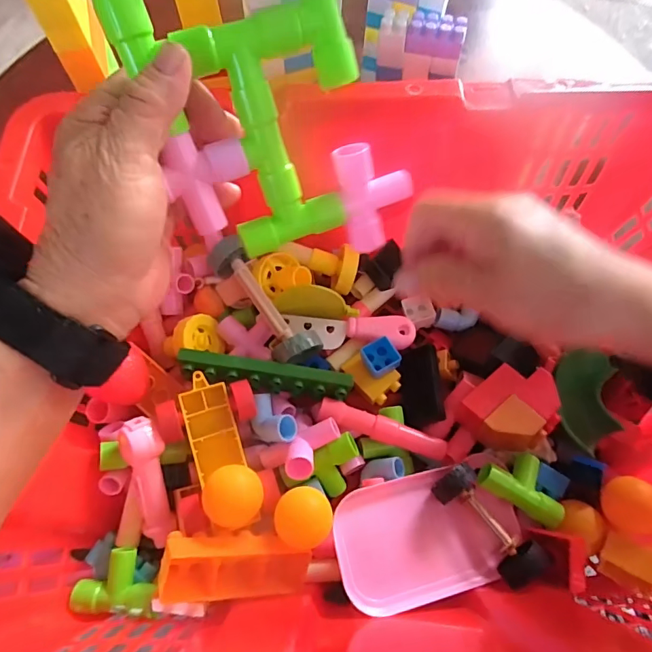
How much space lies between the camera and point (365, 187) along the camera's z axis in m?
0.249

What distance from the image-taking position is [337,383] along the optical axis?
0.341 meters

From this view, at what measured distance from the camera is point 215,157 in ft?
0.720

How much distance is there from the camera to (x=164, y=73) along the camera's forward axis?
18.8 centimetres

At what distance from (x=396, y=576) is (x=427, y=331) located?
192 millimetres

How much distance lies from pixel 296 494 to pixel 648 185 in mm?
341

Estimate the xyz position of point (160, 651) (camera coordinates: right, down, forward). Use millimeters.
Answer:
(-84, 166, 235)

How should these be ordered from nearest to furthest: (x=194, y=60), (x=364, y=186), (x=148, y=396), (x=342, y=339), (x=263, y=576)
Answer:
(x=194, y=60) → (x=364, y=186) → (x=263, y=576) → (x=148, y=396) → (x=342, y=339)

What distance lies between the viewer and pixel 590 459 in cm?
31.6

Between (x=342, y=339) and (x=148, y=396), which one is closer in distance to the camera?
(x=148, y=396)

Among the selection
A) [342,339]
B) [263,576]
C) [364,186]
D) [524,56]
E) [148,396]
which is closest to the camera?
[364,186]

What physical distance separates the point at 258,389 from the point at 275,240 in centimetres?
14.5

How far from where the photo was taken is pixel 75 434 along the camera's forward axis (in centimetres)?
31.7

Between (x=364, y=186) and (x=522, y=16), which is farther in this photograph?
(x=522, y=16)

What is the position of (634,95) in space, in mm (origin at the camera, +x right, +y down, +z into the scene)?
(206, -154, 308)

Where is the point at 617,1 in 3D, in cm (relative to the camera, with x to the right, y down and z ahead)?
(86.5, -96.4, 136.8)

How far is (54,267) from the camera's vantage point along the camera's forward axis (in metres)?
0.184

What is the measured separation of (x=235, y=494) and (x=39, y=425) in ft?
0.423

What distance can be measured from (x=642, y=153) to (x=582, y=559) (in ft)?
0.929

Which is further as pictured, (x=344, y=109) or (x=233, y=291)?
(x=233, y=291)

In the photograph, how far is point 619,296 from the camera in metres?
0.188

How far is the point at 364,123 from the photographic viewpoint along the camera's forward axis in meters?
0.325

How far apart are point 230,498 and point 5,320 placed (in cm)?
16.3
